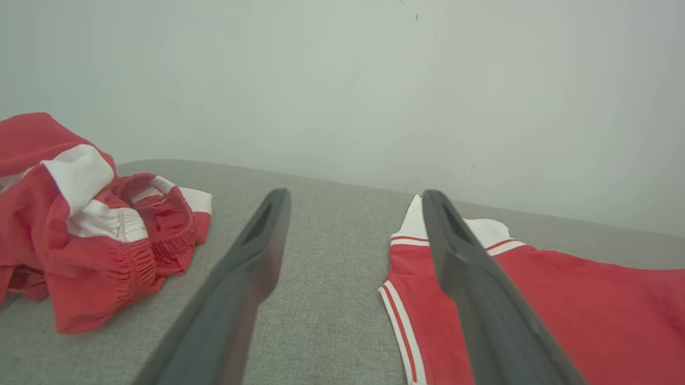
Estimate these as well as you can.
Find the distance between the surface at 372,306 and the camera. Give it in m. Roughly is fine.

That's 0.27 metres.

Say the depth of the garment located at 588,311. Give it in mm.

Depth: 297 millimetres.

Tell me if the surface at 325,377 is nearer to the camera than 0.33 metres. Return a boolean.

True

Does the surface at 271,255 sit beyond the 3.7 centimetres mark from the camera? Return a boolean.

True

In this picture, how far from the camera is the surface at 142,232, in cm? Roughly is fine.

Looks like 22 centimetres.

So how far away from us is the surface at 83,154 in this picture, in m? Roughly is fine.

0.21 metres or so.

